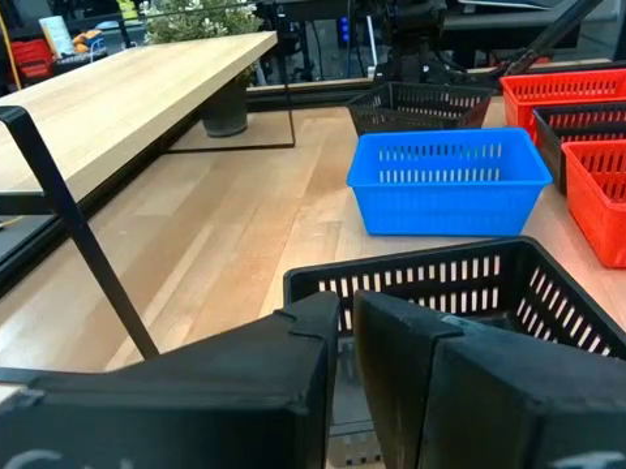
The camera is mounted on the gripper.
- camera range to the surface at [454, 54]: 99.5 centimetres.
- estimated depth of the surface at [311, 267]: 26.9 centimetres.
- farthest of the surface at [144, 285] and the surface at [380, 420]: The surface at [144, 285].
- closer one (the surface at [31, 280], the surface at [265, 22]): The surface at [31, 280].
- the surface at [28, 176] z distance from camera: 19.4 centimetres.
